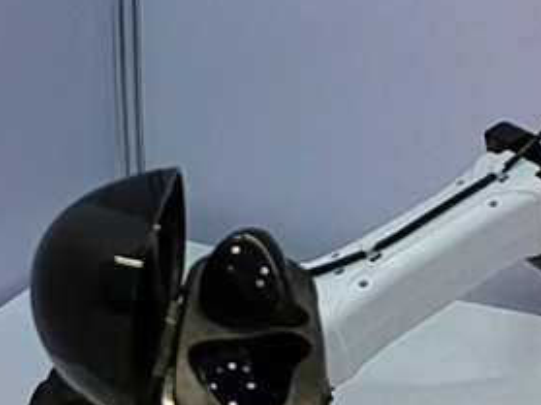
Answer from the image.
proximity winner the point at 2,247 vs the open black charging case at 243,376: the open black charging case at 243,376
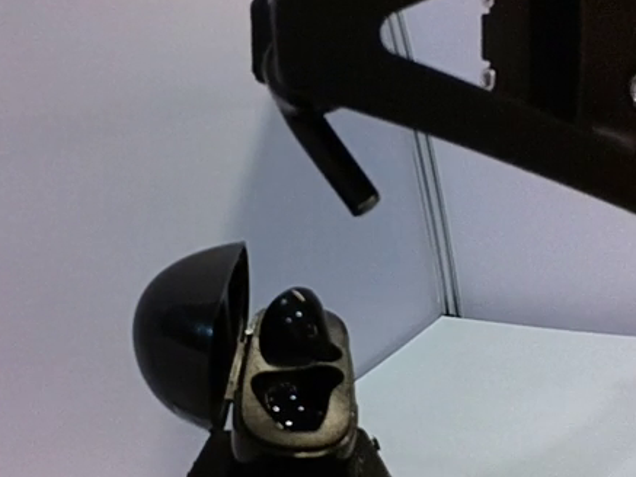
proximity winner the point at 488,231 vs the point at 230,138: the point at 230,138
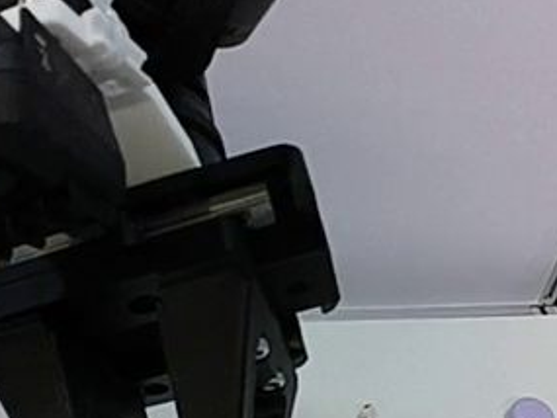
proximity winner the lavender puck case at 530,415 vs the point at 34,334: the point at 34,334
